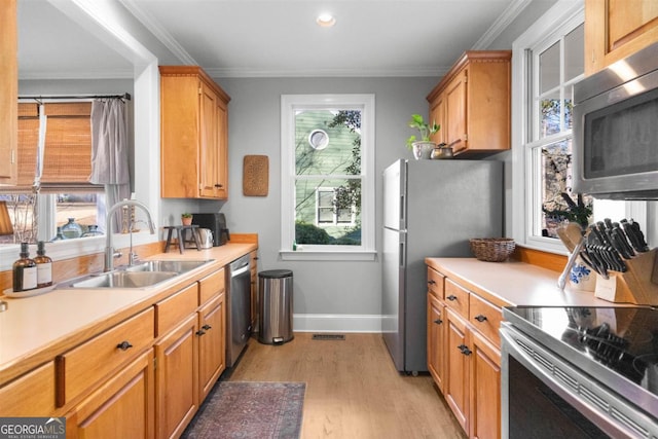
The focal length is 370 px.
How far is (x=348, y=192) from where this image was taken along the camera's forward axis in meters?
3.83

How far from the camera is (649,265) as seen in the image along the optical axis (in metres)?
1.27

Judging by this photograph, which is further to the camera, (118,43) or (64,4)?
(118,43)

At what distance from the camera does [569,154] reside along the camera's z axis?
2.15 m

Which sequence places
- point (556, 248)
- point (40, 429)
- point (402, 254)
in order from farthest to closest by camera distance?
point (402, 254), point (556, 248), point (40, 429)

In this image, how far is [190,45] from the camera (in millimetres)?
3125

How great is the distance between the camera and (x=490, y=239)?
2592 mm

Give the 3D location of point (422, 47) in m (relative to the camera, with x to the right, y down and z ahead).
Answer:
(0.79, -1.47, 3.16)

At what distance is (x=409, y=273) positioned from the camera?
2.69 m

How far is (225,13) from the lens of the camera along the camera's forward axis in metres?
2.62

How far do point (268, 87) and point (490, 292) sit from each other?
299 cm

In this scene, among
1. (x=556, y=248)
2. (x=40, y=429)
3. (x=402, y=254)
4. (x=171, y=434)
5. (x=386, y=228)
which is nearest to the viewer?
(x=40, y=429)

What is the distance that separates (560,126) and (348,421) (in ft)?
6.98

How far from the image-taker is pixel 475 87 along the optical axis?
2.61m

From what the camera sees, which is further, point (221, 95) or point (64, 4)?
point (221, 95)

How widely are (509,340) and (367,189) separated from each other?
2591 mm

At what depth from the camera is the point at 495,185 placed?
265 centimetres

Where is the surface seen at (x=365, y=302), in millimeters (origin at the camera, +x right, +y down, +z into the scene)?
(370, 844, 3748)

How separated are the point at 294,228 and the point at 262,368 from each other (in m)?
1.44

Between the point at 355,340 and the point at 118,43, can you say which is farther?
the point at 355,340

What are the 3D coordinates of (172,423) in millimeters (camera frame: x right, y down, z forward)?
(-740, 961, 1746)

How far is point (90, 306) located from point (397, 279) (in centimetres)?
200

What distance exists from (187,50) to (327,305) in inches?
106
